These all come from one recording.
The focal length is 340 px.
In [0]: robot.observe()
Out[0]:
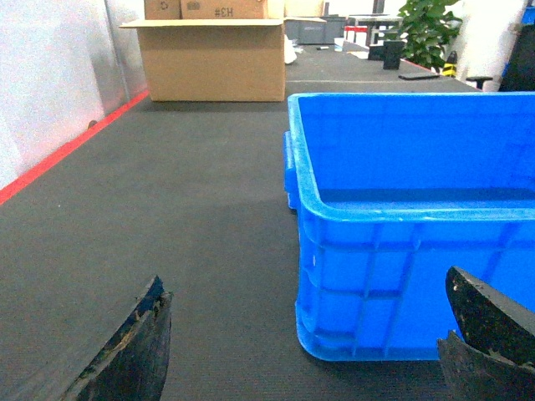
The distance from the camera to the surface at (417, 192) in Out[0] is 0.556 m.
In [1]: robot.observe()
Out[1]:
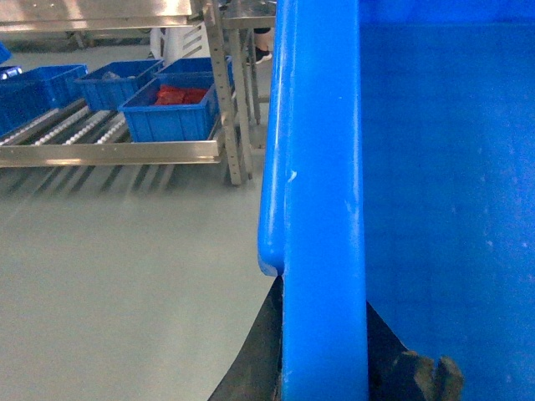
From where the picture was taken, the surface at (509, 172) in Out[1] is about 0.229 m away.
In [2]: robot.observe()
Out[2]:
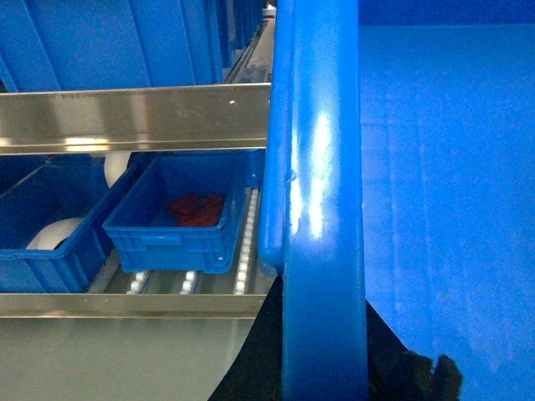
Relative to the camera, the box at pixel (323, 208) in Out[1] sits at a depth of 0.067 m.
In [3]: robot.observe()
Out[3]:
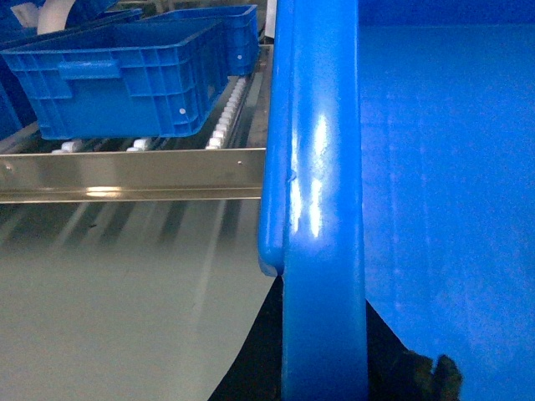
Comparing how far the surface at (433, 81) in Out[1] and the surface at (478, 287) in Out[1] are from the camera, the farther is the surface at (433, 81) in Out[1].
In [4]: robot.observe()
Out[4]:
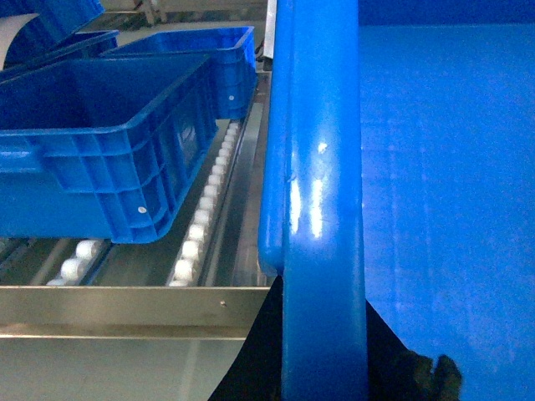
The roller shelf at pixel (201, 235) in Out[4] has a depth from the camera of 0.482 m.
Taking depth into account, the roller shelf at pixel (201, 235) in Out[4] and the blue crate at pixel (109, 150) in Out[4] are 0.170 m apart.
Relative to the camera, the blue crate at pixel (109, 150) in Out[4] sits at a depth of 0.371 m.
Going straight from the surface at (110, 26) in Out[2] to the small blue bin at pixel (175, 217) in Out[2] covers 0.801 m.
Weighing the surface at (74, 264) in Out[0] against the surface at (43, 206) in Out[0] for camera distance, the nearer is the surface at (74, 264) in Out[0].
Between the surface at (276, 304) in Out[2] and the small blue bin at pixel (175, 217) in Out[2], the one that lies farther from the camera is the small blue bin at pixel (175, 217) in Out[2].
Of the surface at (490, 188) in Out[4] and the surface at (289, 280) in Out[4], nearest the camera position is the surface at (289, 280) in Out[4].
